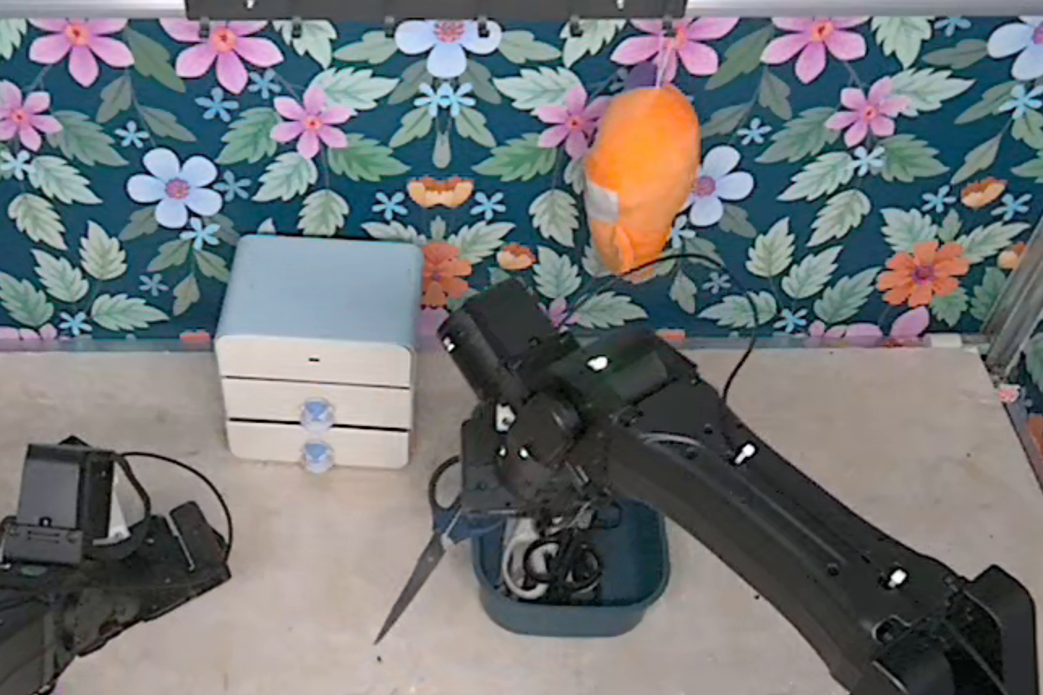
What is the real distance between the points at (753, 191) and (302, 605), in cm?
58.0
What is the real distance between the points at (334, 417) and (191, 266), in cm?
24.3
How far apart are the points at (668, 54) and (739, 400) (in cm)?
35.8
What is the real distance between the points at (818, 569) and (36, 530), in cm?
45.8
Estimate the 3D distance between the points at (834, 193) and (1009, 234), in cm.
19.1
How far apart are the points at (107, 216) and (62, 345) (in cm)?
17.8
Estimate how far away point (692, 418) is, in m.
0.630
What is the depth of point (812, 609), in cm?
57.7
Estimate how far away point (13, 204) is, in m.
1.134
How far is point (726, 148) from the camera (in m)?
1.096
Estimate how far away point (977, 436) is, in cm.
117.1
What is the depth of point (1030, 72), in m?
1.029
